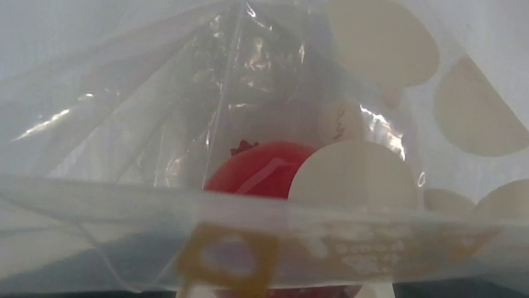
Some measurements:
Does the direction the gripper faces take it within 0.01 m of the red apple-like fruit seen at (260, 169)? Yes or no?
no
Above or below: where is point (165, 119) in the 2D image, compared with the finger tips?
above
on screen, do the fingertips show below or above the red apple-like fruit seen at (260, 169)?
below
